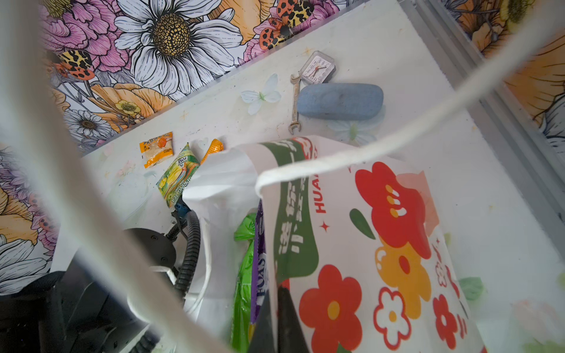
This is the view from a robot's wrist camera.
Measured from the camera, point (242,93) is 51 cm away.
The depth of point (362,119) is 36 cm.
In the comparison between point (123,50) and point (419,61), the closer to the camera is point (419,61).
The distance of point (362,119) from point (164,213) is about 49 cm.
The distance from the camera to point (259,37) is 52 cm.
In this image, the depth of point (164,213) is roughly 50 cm.
Looking through the camera, point (158,73) is about 56 cm away.
